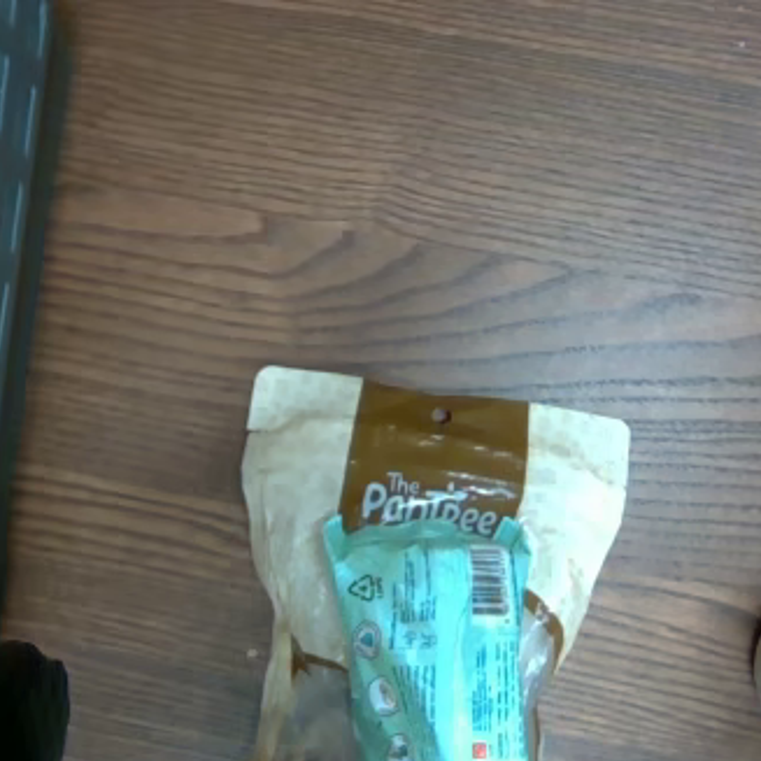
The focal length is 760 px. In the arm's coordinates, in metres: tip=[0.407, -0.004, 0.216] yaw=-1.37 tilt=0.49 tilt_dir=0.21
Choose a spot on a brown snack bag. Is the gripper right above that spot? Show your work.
Brown snack bag: pixel (373, 452)
Where the gripper would land: (418, 532)
Offset right in the image ~ -0.018 m
Offset up in the image ~ 0.028 m
Image right, in the arm's axes = (cos(yaw), sin(yaw)) = (cos(-1.37), sin(-1.37)) = (0.199, -0.980)
Image up, in the arm's axes = (-sin(yaw), cos(yaw)) = (0.980, 0.199)
Move = offset right * image right + offset up * image up = -0.018 * (0.199, -0.980) + 0.028 * (0.980, 0.199) = (0.024, 0.023) m
Target = tip + move = (0.407, -0.004) + (0.024, 0.023) = (0.431, 0.019) m
Length of the move = sqrt(0.024**2 + 0.023**2) = 0.033 m
Lined up (within 0.02 m)? 0.033 >= 0.02, so no
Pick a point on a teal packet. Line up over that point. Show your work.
Teal packet: pixel (429, 580)
Where the gripper would land: (418, 532)
Offset right in the image ~ 0.004 m
Offset up in the image ~ -0.016 m
Image right, in the arm's axes = (cos(yaw), sin(yaw)) = (cos(-1.37), sin(-1.37)) = (0.199, -0.980)
Image up, in the arm's axes = (-sin(yaw), cos(yaw)) = (0.980, 0.199)
Move = offset right * image right + offset up * image up = 0.004 * (0.199, -0.980) + (-0.016) * (0.980, 0.199) = (-0.015, -0.007) m
Target = tip + move = (0.407, -0.004) + (-0.015, -0.007) = (0.392, -0.011) m
Length of the move = sqrt((-0.015)**2 + (-0.007)**2) = 0.017 m
Lined up already (within 0.02 m)? 0.017 < 0.02, so yes
